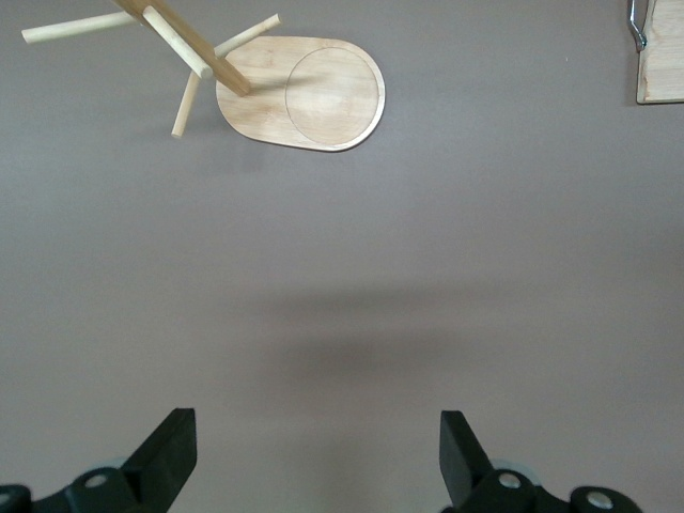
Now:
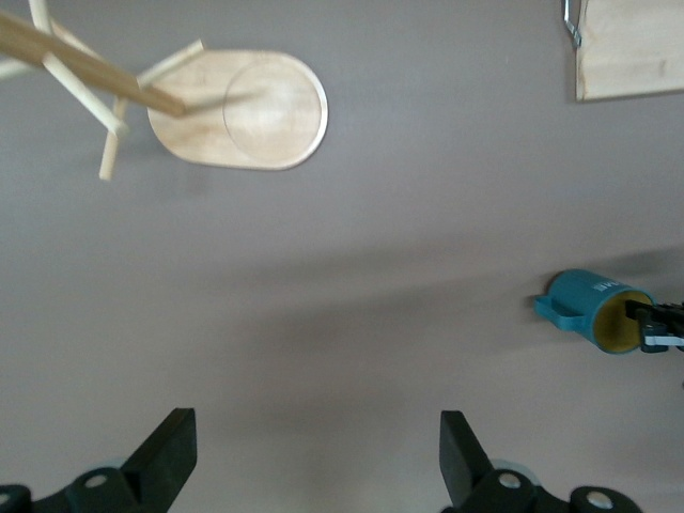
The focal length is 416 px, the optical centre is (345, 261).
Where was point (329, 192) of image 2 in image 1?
[379, 177]
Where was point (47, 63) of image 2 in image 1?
[146, 14]
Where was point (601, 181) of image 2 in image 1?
[657, 186]
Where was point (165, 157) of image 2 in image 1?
[226, 132]
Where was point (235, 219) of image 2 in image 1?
[286, 196]
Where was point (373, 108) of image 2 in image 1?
[429, 98]
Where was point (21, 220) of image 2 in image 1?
[91, 182]
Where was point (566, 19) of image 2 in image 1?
[632, 20]
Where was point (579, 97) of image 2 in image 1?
[640, 100]
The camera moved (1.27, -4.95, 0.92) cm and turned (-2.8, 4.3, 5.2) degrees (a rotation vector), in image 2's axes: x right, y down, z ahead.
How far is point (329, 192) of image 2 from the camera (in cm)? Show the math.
In image 1: (379, 177)
Lens distortion: small
Corrected for the turn = (379, 177) rotated by (2.8, -4.3, -5.2) degrees = (339, 155)
Shift in y = 155 - 192 = -37 px
Pixels from centre = 155 - 261 = -106 px
Depth = (focal length × move down - pixels from centre × move ahead) / shift = (416 × (-4.95) - (-106) × 0.92) / (-37) = (-2059.2 - (-97.52)) / (-37) = -1961.68 / (-37) = 53.0 cm
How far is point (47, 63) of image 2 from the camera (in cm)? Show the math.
In image 1: (146, 14)
Lens distortion: small
Corrected for the turn = (146, 14) rotated by (2.8, -4.3, -5.2) degrees = (75, -4)
Shift in y = -4 - 63 = -67 px
Pixels from centre = -4 - 261 = -265 px
Depth = (focal length × move down - pixels from centre × move ahead) / shift = (416 × (-4.95) - (-265) × 0.92) / (-67) = (-2059.2 - (-243.8)) / (-67) = -1815.4 / (-67) = 27.1 cm
